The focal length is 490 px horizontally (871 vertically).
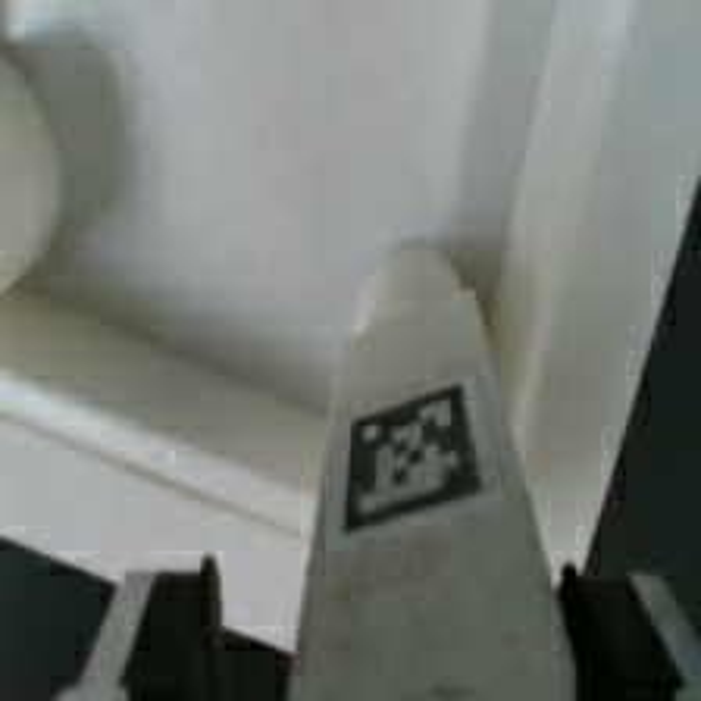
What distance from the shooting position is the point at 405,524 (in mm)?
68

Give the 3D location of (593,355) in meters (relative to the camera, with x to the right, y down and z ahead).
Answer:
(0.051, 0.001, 0.107)

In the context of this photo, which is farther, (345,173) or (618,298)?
(345,173)

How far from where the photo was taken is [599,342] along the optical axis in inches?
4.17

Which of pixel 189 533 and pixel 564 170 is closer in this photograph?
pixel 564 170

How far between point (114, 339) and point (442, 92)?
96 mm

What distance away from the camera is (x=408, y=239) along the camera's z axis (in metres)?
0.130

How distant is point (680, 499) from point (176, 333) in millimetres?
148

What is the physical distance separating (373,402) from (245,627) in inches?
2.48

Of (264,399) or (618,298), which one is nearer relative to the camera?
(618,298)

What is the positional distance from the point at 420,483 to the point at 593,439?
58 millimetres

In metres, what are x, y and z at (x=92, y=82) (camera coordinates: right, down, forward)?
(-0.067, -0.038, 0.126)

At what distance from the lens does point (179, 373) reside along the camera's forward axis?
0.446ft

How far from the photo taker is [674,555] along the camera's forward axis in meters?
0.149

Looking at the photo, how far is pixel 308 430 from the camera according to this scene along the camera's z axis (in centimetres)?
13.6

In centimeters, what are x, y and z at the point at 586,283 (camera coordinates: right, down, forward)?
(4.8, -0.7, 10.4)

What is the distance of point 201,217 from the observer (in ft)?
0.434

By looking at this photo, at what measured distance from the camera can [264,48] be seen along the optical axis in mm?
123

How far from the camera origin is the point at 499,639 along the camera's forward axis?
54mm

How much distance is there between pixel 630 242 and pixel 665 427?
0.056 m

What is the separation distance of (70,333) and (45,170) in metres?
0.024
